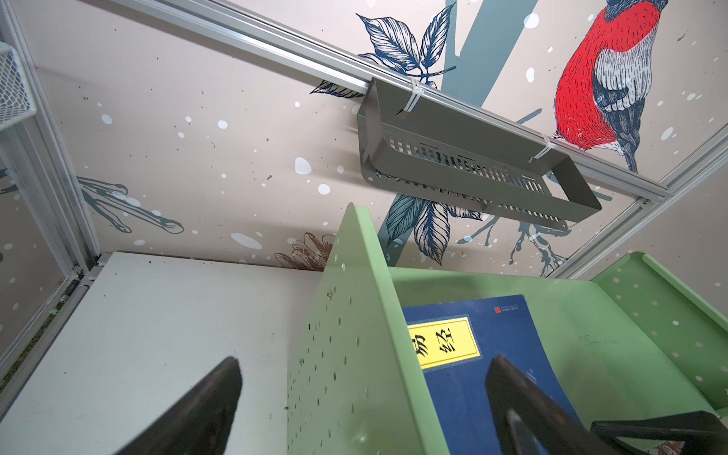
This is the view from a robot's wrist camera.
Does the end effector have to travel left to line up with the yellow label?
no

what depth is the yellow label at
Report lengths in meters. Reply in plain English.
Looks like 0.213 metres.

